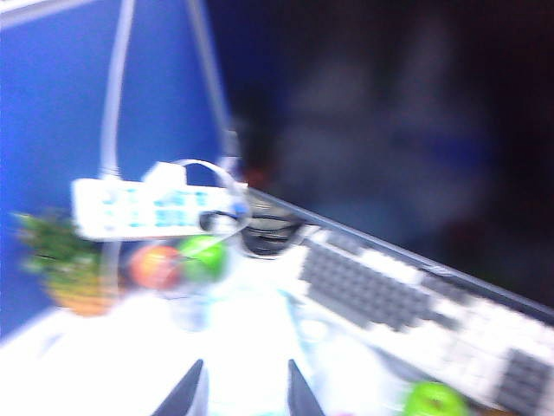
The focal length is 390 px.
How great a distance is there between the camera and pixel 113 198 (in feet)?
2.12

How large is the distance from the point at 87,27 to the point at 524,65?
53.1 cm

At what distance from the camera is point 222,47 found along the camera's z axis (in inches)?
18.01

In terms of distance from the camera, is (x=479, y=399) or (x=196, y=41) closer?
(x=479, y=399)

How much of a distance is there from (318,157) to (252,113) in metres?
0.10

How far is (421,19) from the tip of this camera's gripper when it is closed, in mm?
292

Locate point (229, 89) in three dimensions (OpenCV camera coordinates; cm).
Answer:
(-6.5, -14.6, 49.3)

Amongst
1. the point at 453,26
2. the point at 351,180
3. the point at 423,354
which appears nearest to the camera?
the point at 453,26

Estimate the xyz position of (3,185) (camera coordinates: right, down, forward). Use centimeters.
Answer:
(-37.8, -2.9, 53.4)

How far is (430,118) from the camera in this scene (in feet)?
1.12

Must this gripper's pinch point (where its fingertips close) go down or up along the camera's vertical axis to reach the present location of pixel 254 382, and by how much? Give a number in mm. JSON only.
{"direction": "down", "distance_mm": 191}

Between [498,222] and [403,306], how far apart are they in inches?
9.63

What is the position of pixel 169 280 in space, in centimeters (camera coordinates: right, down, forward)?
(-18.8, 12.3, 65.8)

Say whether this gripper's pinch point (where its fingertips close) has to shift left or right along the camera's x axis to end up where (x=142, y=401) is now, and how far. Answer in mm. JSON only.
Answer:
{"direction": "left", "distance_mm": 187}

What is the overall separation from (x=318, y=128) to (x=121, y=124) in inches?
14.51

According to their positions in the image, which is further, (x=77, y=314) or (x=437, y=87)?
(x=77, y=314)

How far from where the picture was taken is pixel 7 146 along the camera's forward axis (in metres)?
0.52

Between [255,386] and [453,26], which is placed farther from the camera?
[255,386]

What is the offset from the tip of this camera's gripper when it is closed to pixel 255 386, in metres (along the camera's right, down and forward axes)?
(-0.025, 0.194, 0.415)

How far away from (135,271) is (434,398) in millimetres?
496

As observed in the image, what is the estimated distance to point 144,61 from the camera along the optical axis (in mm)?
629

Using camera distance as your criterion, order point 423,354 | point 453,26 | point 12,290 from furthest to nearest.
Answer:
point 12,290 → point 423,354 → point 453,26

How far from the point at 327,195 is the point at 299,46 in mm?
184

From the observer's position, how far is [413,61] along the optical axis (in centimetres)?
32.1

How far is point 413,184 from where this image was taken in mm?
399

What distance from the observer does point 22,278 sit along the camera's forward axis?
2.017ft

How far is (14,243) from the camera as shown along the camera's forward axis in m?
0.58
